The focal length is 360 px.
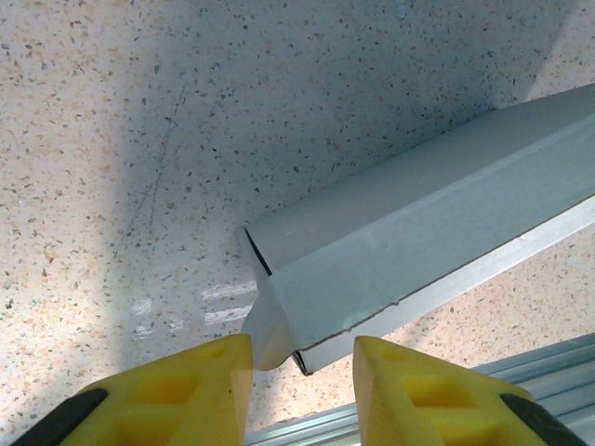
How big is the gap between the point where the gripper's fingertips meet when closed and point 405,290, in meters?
0.04

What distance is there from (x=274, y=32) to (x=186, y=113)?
6.9 cm

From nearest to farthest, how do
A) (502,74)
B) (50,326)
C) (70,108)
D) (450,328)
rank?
1. (70,108)
2. (50,326)
3. (502,74)
4. (450,328)

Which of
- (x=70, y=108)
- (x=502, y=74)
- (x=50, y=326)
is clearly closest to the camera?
(x=70, y=108)

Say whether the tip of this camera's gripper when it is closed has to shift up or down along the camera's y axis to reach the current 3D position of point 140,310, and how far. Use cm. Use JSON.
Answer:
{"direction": "down", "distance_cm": 2.1}

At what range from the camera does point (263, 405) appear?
0.27 meters

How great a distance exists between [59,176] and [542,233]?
0.23m

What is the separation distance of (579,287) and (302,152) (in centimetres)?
29.3

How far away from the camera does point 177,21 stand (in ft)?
0.63

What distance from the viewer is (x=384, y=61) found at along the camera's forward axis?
0.746 feet

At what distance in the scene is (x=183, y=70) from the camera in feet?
0.65

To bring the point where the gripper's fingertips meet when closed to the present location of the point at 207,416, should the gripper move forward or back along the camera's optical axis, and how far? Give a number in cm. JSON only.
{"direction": "back", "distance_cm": 3.6}

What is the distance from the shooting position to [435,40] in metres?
0.23

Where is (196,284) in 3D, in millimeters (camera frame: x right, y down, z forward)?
(-65, 40, 232)

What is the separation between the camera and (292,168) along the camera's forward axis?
229 millimetres

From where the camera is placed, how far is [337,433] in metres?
0.29

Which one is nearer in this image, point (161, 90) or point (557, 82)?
point (161, 90)

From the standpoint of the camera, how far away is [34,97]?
0.18 metres

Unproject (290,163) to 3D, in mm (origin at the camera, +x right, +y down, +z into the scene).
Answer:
(-4, -37, 228)

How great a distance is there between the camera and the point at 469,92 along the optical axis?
0.25 metres

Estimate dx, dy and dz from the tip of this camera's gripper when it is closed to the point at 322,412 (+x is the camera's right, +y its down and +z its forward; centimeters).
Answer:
(1.8, 11.6, 19.2)

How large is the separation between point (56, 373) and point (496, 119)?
1.019ft

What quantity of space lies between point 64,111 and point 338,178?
0.528 ft

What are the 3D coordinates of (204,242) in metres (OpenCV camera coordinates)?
(-0.058, 0.013, 0.226)

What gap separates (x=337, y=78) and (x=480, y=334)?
0.799 ft

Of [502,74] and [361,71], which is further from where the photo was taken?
[502,74]

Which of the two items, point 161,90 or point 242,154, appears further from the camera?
point 242,154
